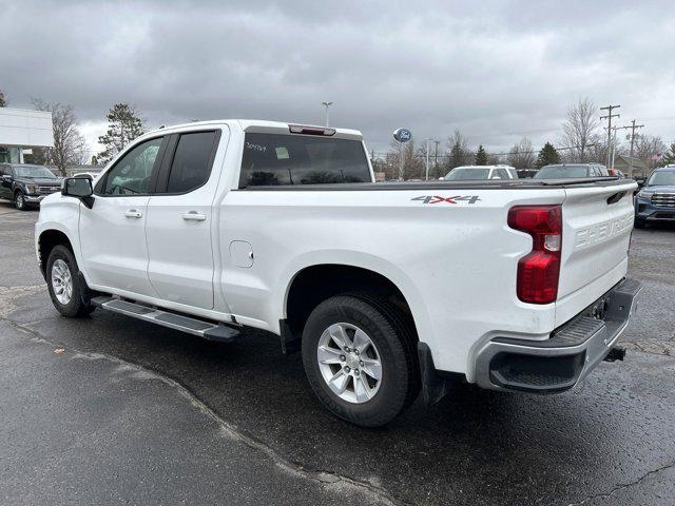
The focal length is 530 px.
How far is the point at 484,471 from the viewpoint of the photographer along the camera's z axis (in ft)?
9.57

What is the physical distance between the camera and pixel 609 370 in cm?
431

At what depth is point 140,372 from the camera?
434 centimetres

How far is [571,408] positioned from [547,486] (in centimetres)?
104

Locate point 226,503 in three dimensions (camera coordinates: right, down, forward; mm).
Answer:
(-559, 1259, 2652)

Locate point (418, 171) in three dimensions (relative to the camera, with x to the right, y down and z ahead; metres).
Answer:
(10.53, -10.67, 68.88)

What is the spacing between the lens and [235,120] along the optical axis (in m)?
4.12

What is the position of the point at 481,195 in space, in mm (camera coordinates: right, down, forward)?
(725, -289, 2656)

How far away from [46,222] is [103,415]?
3050 millimetres

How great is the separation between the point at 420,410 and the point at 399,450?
0.59 metres

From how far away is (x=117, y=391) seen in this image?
13.0 ft

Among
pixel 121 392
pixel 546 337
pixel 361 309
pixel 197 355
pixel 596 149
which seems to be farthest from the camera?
pixel 596 149

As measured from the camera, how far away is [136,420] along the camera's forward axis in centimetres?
351

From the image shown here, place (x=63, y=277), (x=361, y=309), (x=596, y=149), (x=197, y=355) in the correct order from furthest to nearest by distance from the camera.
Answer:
(x=596, y=149), (x=63, y=277), (x=197, y=355), (x=361, y=309)

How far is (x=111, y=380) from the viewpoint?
165 inches

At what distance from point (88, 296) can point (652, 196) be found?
1387 centimetres

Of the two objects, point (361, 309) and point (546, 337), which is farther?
point (361, 309)

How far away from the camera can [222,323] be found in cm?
420

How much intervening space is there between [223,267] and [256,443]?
1.31 m

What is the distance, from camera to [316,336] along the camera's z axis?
3463mm

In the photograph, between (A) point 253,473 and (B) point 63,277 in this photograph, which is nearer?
(A) point 253,473

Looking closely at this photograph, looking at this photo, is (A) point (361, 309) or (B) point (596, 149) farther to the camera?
(B) point (596, 149)

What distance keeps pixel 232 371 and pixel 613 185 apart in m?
3.13
